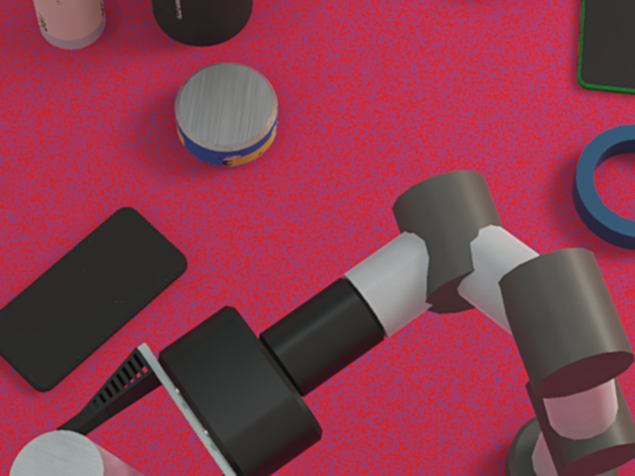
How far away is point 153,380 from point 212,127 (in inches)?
15.01

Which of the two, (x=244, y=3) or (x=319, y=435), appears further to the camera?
(x=244, y=3)

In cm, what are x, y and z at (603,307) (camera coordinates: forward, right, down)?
(101.6, 16.7, 4.1)

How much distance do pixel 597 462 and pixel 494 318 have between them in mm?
205

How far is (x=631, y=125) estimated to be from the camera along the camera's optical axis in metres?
1.45

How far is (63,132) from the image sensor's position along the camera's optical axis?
4.810 feet

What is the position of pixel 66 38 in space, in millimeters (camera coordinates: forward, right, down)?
(1485, -213, -170)

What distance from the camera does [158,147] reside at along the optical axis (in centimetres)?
146.1

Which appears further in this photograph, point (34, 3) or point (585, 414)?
point (34, 3)

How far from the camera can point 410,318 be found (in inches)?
42.64

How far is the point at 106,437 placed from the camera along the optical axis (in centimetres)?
135.0

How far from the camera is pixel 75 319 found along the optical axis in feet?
4.54

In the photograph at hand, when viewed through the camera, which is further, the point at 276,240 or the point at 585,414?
the point at 276,240

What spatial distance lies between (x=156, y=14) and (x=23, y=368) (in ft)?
1.10

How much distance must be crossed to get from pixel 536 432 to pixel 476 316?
121mm

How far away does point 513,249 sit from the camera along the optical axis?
105.6 centimetres

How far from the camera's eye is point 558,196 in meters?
1.45
